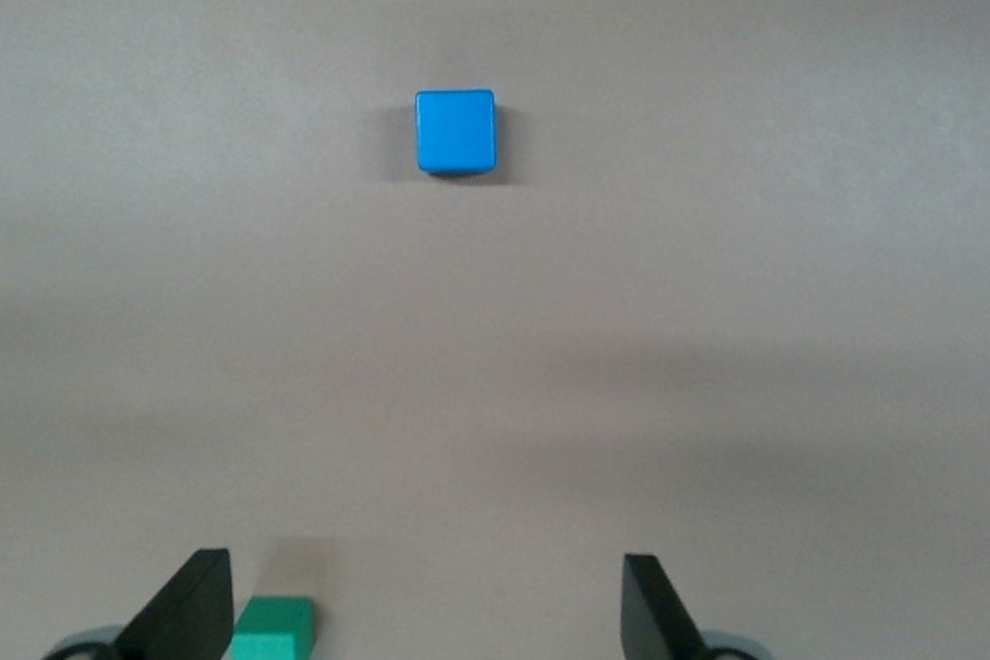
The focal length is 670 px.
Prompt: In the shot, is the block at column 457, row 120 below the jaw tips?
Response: No.

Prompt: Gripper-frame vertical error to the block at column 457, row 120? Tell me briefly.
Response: You'd move 0.160 meters up.

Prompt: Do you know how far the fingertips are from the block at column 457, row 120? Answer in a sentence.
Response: The block at column 457, row 120 is located 0.320 meters from the end effector's fingertips.

